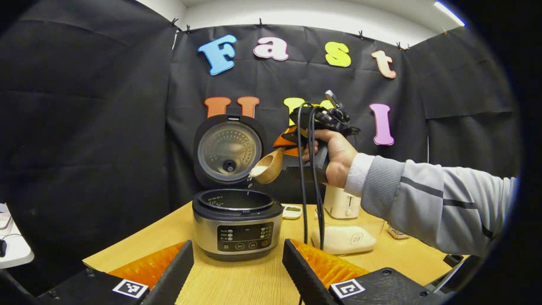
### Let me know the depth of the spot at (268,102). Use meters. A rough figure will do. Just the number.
1.09

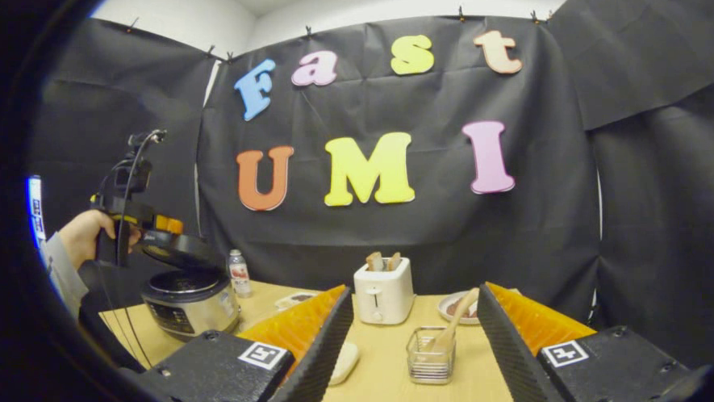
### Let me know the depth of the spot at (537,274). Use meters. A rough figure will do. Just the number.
0.78

